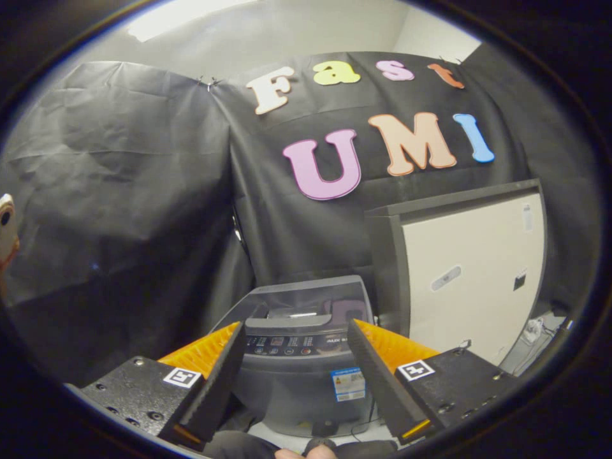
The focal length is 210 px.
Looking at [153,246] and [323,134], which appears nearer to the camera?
[153,246]

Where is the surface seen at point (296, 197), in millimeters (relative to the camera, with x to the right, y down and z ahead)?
(-30, -118, 672)

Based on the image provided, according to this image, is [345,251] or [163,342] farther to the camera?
[345,251]

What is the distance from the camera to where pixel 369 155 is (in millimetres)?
608

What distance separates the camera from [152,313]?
1.186ft

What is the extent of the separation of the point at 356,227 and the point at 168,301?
601 mm

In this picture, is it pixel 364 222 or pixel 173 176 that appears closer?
pixel 173 176

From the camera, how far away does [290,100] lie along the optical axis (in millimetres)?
618

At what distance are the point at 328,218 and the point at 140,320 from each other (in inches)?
24.82

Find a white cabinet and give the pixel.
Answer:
(471, 280)

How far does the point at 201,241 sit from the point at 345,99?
73.9cm

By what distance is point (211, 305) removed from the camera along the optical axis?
565 millimetres

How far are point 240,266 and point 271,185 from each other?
0.34m

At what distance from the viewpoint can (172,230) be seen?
480mm

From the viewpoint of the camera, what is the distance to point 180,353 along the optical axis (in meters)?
0.08

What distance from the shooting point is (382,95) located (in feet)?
1.88

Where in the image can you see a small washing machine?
(302, 370)

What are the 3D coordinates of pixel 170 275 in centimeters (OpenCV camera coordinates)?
(-35.4, 13.6, 45.2)

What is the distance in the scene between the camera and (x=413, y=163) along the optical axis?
22.95 inches
